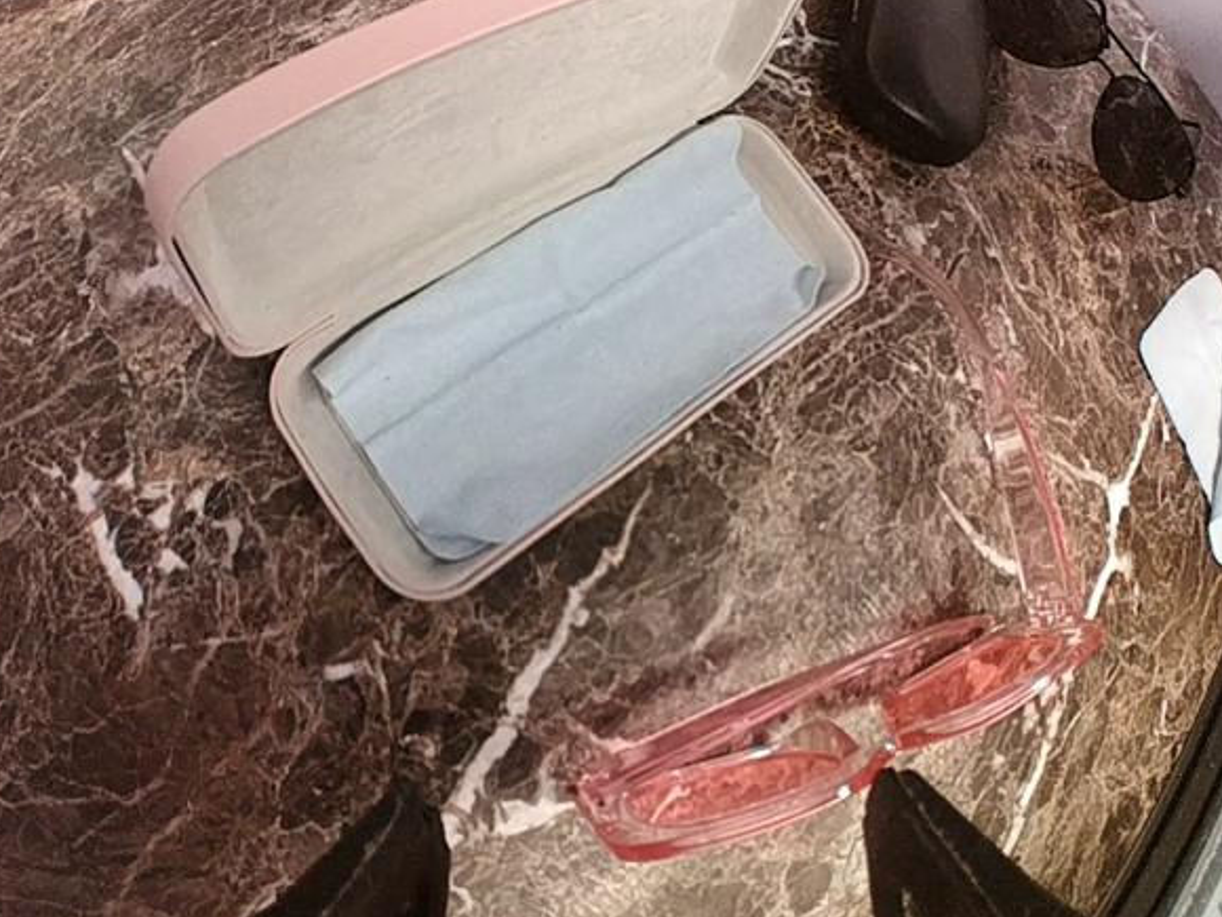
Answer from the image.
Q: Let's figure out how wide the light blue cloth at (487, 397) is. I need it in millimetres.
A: approximately 60 millimetres
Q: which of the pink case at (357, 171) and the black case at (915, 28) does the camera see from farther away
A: the black case
